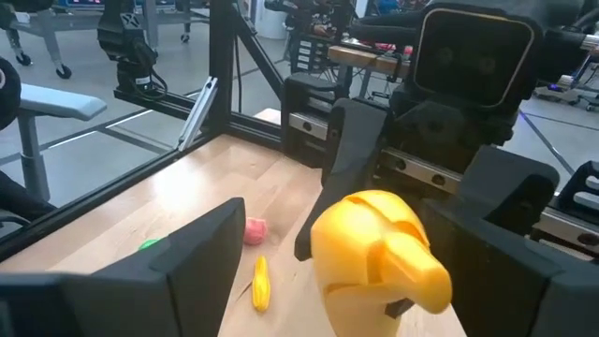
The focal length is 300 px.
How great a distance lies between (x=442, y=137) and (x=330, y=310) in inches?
4.00

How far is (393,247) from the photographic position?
6.7cm

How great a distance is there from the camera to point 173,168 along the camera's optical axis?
491mm

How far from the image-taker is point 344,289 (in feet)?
0.264

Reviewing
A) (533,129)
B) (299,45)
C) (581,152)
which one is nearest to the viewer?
(299,45)

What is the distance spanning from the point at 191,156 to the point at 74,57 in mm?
4153

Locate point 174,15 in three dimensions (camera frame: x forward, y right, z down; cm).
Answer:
(438.1, -180.1, -219.8)

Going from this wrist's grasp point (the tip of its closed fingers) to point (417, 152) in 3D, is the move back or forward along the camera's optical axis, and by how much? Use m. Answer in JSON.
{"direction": "forward", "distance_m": 0.051}

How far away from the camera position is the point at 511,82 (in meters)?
0.133

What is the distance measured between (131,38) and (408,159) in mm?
672

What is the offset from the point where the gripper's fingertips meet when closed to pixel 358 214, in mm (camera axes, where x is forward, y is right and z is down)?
(-31, 5, -6)

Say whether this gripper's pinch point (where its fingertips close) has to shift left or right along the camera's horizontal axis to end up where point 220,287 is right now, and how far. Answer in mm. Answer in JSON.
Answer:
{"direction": "left", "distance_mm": 33}

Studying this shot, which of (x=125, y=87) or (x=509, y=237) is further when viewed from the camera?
(x=125, y=87)

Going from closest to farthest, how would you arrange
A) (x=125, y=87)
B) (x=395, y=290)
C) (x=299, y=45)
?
1. (x=395, y=290)
2. (x=125, y=87)
3. (x=299, y=45)

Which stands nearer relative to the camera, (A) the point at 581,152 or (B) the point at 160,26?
(A) the point at 581,152

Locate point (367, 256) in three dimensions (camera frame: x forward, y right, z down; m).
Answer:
(0.070, 0.016, 0.021)

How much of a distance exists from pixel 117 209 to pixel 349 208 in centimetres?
40.0

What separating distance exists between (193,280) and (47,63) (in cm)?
432.5

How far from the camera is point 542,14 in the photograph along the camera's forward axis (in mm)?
122

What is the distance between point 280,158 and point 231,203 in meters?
0.474

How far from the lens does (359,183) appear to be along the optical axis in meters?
0.128

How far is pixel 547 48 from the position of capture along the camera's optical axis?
12.2 centimetres

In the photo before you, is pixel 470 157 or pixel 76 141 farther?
pixel 76 141

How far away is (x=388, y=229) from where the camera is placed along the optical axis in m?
0.072

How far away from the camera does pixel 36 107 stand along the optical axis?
709 millimetres

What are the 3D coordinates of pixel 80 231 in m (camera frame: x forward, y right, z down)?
(0.351, -0.256, 0.077)

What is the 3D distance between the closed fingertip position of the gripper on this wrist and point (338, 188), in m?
0.021
